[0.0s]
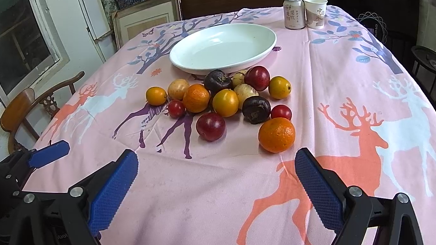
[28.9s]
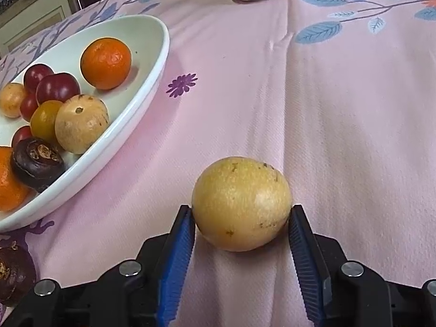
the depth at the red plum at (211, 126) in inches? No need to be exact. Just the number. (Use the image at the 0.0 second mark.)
10

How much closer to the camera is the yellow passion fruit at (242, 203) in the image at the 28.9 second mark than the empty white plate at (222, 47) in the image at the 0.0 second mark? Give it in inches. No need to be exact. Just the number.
15

